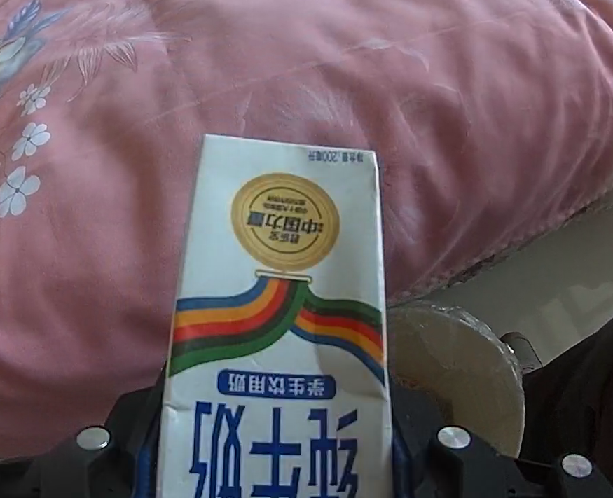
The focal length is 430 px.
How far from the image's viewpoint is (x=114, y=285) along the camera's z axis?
0.687 ft

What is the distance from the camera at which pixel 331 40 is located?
23.3 centimetres

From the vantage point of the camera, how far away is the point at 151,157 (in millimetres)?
216

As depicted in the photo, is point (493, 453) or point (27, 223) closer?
point (493, 453)

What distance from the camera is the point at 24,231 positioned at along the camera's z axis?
0.204m

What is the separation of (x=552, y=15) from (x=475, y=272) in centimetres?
26.4

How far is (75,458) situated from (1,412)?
0.229 meters

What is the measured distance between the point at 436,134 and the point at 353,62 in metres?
0.063

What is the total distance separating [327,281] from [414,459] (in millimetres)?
44

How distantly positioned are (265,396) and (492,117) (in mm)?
226

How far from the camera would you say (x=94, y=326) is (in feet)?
0.697

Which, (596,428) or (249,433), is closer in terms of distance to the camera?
(249,433)

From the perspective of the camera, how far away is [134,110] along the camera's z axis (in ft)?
0.744

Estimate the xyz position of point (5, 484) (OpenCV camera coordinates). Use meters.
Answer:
(-0.058, 0.046, 0.059)

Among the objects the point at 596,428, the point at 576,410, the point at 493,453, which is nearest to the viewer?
the point at 493,453

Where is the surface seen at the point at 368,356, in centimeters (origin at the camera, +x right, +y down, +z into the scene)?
(1.4, 2.3, 9.1)

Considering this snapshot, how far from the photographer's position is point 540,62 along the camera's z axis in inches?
9.43

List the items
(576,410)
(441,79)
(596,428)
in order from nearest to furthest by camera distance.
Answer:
(441,79) < (596,428) < (576,410)

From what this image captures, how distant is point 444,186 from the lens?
0.822 ft

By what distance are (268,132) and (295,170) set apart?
0.117 m

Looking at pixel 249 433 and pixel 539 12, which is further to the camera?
pixel 539 12

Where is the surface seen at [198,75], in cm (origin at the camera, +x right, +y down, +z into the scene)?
(-6.1, -10.1, 22.9)

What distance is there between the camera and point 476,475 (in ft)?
0.221
